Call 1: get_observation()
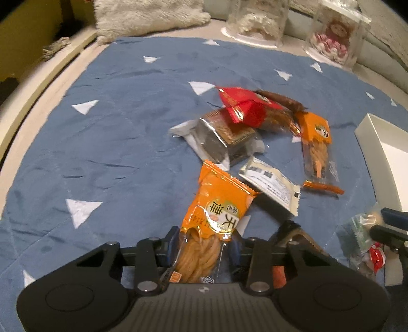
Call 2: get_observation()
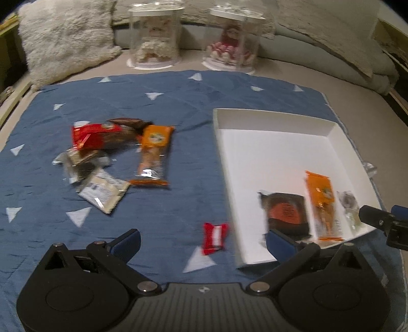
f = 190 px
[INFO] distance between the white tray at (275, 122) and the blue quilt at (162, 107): 246 mm.
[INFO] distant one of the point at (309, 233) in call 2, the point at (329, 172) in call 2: The point at (329, 172) in call 2.
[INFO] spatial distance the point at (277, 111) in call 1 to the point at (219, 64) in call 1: 168 mm.
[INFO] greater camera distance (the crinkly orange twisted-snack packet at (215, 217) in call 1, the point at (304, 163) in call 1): The point at (304, 163) in call 1.
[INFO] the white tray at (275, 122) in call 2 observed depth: 369 mm.
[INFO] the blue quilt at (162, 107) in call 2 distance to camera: 389 mm.
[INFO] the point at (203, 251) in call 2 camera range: 251 mm.
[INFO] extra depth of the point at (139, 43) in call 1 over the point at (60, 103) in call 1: 96 mm.
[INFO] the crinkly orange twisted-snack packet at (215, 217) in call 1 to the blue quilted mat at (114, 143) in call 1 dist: 149 mm.
